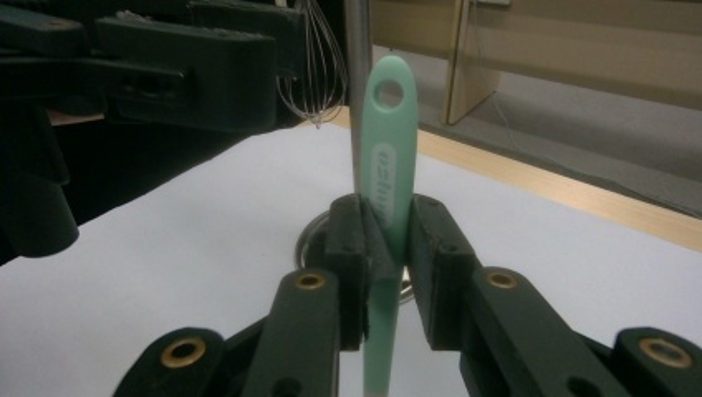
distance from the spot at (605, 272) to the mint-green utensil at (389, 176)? 341 mm
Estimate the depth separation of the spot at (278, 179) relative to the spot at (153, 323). 152 mm
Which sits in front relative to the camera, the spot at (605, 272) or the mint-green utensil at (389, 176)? the mint-green utensil at (389, 176)
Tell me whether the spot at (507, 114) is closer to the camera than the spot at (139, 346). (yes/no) no
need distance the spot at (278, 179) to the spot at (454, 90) 1415 mm
